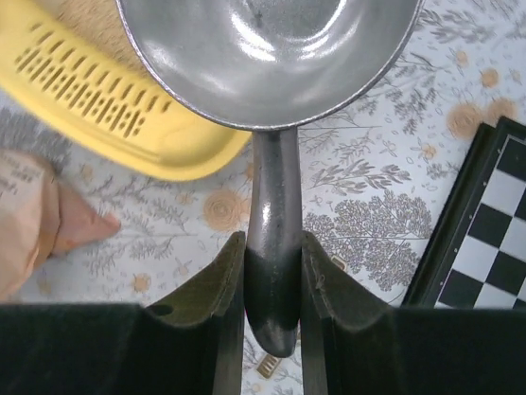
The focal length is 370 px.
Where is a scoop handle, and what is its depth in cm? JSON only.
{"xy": [272, 256], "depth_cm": 12.1}
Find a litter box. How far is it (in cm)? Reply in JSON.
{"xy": [111, 107], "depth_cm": 31.1}
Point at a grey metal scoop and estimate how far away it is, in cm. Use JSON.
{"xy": [264, 45], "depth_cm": 12.0}
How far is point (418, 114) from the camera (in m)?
0.403
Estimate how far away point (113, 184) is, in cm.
40.0
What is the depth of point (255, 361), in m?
0.400
